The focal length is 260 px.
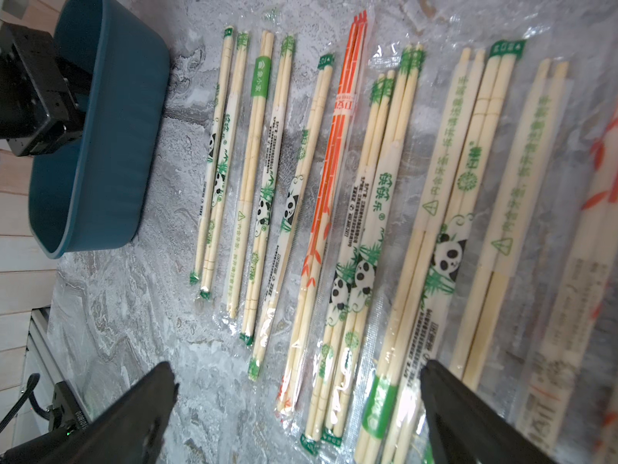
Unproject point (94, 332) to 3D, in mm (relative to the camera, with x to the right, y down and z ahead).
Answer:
(-282, 123, 333)

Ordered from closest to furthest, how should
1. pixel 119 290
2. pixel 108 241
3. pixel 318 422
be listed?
pixel 318 422, pixel 108 241, pixel 119 290

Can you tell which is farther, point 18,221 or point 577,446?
point 18,221

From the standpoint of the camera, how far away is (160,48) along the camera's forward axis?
25.3 cm

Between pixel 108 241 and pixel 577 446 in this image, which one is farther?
pixel 108 241

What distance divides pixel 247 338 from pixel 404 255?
12.3 cm

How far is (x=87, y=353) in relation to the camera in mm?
344

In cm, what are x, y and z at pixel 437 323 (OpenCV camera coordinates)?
(6.0, 3.9, 12.2)

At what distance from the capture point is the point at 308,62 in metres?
0.175

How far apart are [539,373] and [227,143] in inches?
8.78

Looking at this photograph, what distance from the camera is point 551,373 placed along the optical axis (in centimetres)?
10.1

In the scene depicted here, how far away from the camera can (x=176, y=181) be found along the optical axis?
250 millimetres

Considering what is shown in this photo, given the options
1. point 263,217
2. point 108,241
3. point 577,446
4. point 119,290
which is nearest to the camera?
point 577,446

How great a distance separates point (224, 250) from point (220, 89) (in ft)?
0.417

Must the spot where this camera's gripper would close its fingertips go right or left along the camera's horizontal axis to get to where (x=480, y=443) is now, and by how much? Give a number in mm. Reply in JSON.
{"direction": "right", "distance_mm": 49}

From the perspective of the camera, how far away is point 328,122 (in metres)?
0.166

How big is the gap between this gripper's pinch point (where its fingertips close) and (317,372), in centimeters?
6.6

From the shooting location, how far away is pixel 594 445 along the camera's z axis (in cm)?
9.8

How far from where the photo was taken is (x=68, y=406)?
1.136 feet

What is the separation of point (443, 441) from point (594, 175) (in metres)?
0.105

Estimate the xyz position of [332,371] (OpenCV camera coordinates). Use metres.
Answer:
(0.013, 0.074, 0.150)

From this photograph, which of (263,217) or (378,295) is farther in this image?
(263,217)

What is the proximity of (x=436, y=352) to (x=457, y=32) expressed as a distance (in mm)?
144

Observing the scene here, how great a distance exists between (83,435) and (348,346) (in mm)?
115

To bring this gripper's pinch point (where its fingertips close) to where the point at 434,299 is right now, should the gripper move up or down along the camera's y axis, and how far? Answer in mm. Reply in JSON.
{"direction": "up", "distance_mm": 20}

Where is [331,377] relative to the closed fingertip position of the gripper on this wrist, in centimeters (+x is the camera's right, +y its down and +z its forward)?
(1.5, 2.8, 5.5)

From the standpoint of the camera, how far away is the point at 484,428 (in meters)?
0.070
